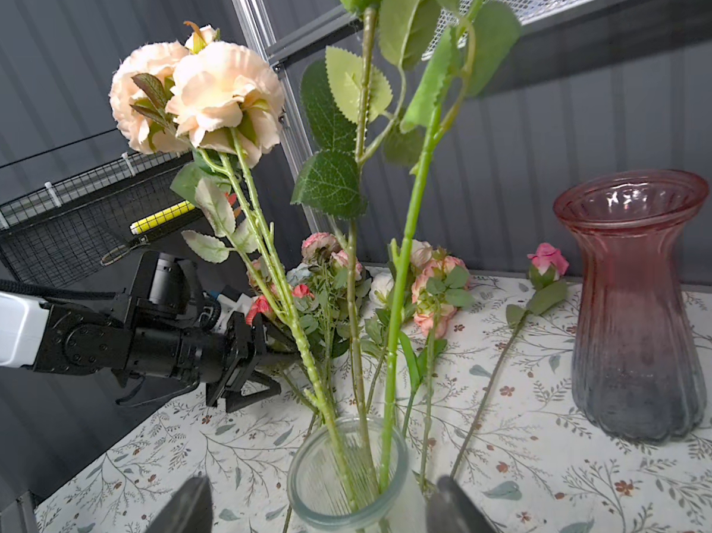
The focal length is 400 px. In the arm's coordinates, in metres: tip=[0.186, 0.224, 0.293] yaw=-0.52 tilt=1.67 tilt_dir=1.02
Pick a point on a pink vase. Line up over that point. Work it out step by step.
Pink vase: at (636, 372)
Going straight down, the gripper lands: below the picture
Error right in the picture ≈ 0.218 m
Error up in the picture ≈ 0.215 m
Picture right, in the arm's axes = (cos(yaw), sin(yaw)) = (cos(-0.52), sin(-0.52)) = (0.868, -0.497)
Picture up, in the arm's axes = (-sin(yaw), cos(yaw)) = (0.497, 0.868)
Move = error right × picture right + error up × picture up = 0.218 × (0.868, -0.497) + 0.215 × (0.497, 0.868) = (0.296, 0.078) m
Goal = tip + move = (0.186, 0.224) + (0.296, 0.078) = (0.482, 0.302) m
Distance to move = √(0.296² + 0.078²) = 0.306 m
Lined up before moving (within 0.02 m)? 0.306 ≥ 0.02, so no
